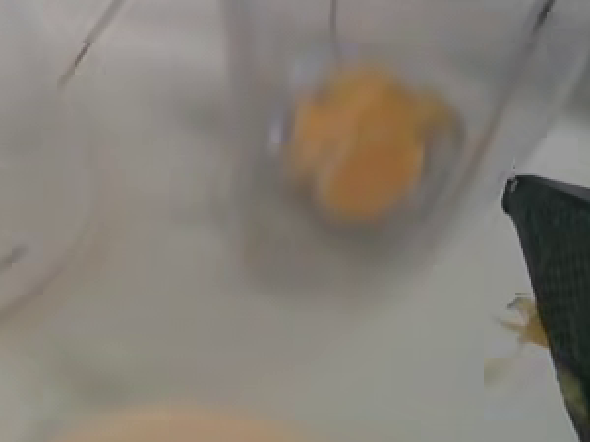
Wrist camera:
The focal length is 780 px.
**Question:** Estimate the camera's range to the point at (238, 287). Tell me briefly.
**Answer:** Roughly 30.4 cm from the viewpoint.

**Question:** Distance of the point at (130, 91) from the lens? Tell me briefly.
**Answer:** 35.3 cm from the camera.

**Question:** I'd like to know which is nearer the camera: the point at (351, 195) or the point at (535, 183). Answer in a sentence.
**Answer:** The closer one is the point at (535, 183).

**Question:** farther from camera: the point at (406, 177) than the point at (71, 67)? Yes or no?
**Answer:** No

